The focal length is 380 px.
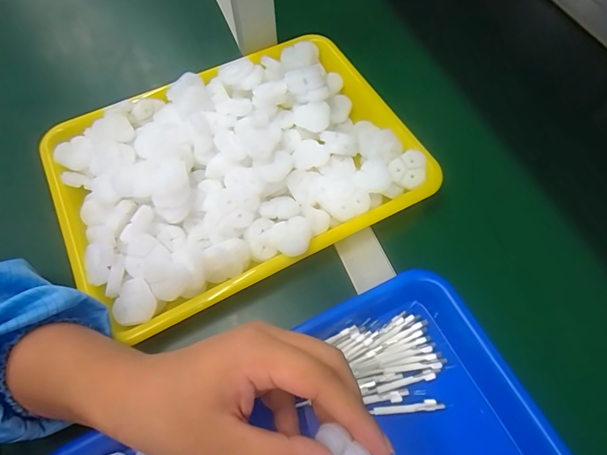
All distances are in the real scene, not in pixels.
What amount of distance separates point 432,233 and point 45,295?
1249 mm

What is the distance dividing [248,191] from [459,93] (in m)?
0.87

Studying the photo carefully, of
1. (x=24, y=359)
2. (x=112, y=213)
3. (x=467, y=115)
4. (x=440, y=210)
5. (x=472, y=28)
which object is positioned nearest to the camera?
(x=24, y=359)

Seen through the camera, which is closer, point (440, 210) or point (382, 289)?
point (382, 289)

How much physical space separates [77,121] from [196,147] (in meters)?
0.13

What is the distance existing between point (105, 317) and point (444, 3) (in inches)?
34.24

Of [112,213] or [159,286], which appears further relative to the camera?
[112,213]

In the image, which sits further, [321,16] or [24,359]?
[321,16]

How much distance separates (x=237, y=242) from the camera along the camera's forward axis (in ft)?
1.06

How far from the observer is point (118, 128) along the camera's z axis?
37.9 centimetres

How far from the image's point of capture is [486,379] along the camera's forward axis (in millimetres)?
303

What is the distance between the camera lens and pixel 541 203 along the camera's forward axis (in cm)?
114.0

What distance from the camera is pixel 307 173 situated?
0.36 m

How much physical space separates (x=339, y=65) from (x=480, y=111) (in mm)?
758

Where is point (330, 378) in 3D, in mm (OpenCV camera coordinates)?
(14, 79, 199)

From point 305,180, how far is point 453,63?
0.76 m

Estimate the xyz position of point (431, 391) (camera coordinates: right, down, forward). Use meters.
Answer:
(0.098, 0.126, 0.289)

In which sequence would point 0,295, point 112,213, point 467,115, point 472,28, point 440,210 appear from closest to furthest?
point 0,295
point 112,213
point 472,28
point 467,115
point 440,210

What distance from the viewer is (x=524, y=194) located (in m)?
1.15

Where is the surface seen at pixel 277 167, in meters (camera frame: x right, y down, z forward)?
(-0.024, -0.055, 0.349)

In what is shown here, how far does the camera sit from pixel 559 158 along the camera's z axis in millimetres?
1074

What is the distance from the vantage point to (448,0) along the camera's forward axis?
792 mm

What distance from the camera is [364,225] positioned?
13.22 inches
